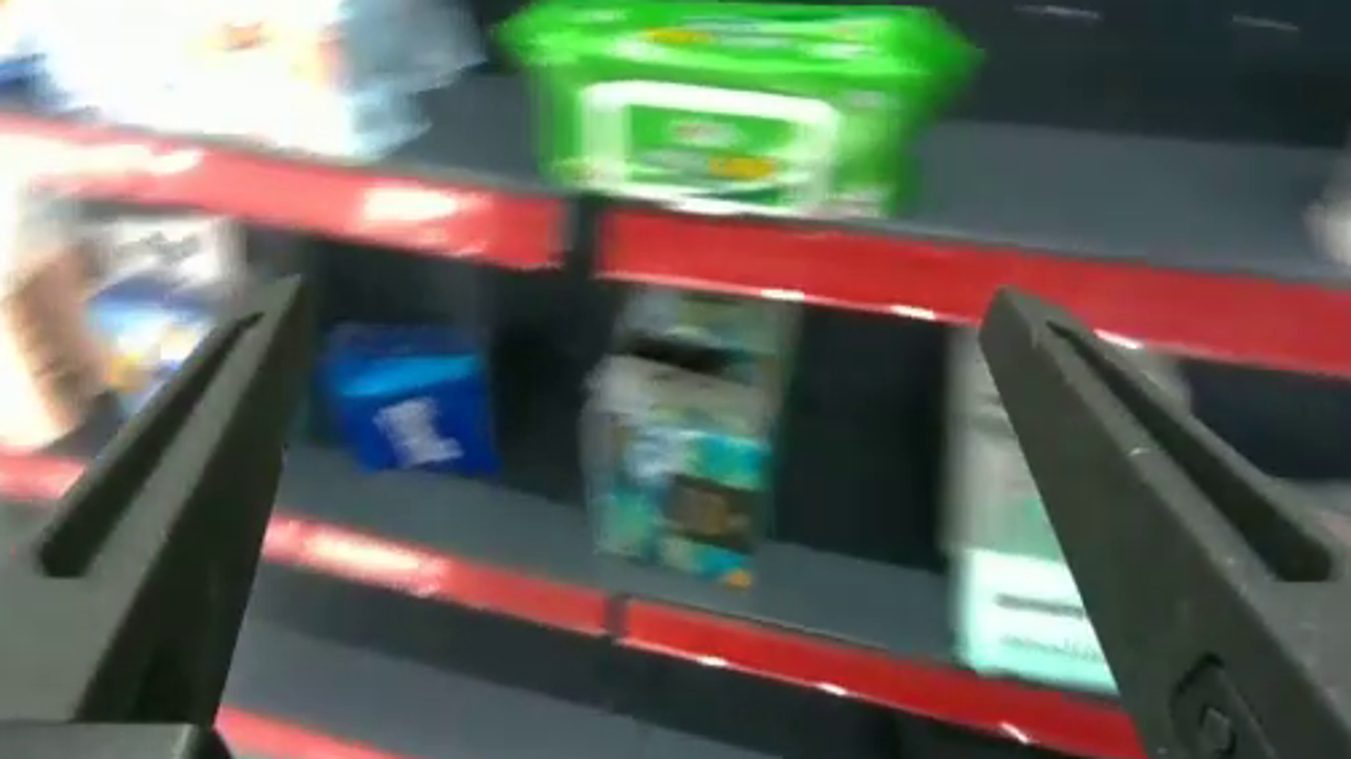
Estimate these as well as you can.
### What would you say the width of the green wipes pack at 717,105 is?
1. 0.103 m 2. 0.051 m 3. 0.206 m
1

### How far back from the lens is the green wipes pack at 717,105?
1. 2.808 m 2. 0.435 m 3. 0.809 m 4. 1.508 m
2

